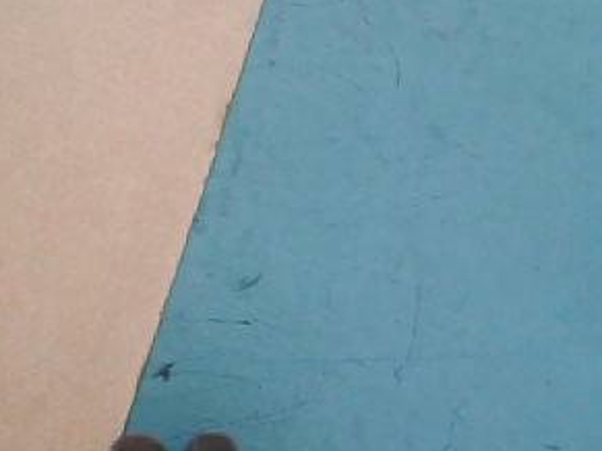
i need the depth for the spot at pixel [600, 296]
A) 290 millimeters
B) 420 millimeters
A) 290 millimeters
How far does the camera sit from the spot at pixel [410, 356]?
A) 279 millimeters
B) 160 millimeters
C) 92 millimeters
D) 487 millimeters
A) 279 millimeters
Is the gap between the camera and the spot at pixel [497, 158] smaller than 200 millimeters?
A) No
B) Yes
A) No
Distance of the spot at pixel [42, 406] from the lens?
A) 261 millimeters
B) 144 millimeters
A) 261 millimeters
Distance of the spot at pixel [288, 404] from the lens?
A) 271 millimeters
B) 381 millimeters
A) 271 millimeters
